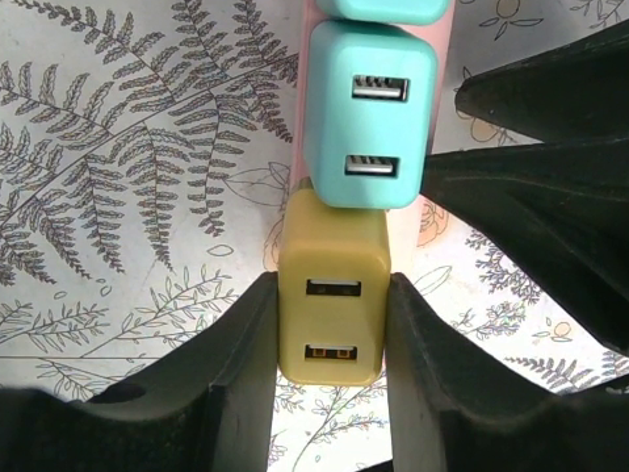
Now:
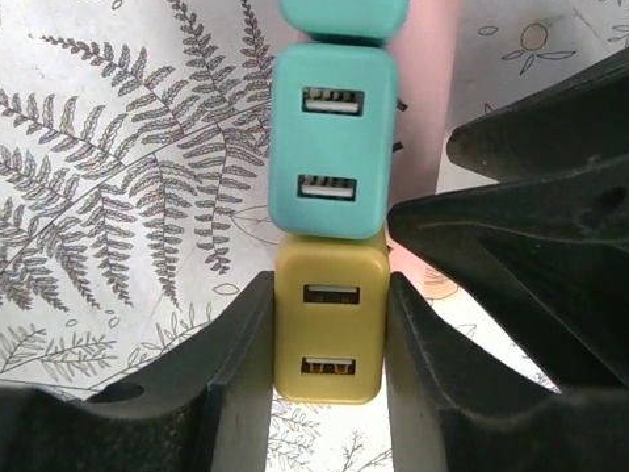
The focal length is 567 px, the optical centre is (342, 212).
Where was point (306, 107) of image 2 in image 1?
[355, 93]
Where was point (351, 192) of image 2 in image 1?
[392, 168]
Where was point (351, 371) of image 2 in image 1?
moved
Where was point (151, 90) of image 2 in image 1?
[139, 57]
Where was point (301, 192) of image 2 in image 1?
[347, 170]
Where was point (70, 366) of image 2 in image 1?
[60, 337]
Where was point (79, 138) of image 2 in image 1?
[61, 108]
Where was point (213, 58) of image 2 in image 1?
[204, 24]
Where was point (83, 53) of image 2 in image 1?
[62, 18]
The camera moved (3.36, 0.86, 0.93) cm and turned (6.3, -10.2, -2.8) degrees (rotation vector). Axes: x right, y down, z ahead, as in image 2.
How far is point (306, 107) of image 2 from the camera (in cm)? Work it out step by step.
Same point in image 1: (355, 93)
Lens distortion: small
Without the rotation = (355, 93) rotated by (-6.3, 10.2, 2.8) degrees = (461, 158)
Shift in x = 461 - 306 = 155 px
Pixels from centre = 461 - 342 = 119 px
Depth = (focal length * move right - pixels from centre * move ahead) / shift = (567 * 3.36 - 119 * 0.93) / 155 = (1905.12 - 110.67) / 155 = 1794.45 / 155 = 11.6 cm
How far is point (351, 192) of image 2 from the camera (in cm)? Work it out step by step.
Same point in image 1: (392, 168)
Lens distortion: small
Without the rotation = (392, 168) rotated by (-6.3, 10.2, 2.8) degrees = (497, 235)
Shift in x = 497 - 351 = 146 px
Pixels from centre = 497 - 342 = 155 px
Depth = (focal length * move right - pixels from centre * move ahead) / shift = (567 * 3.36 - 155 * 0.93) / 146 = (1905.12 - 144.15) / 146 = 1760.97 / 146 = 12.1 cm
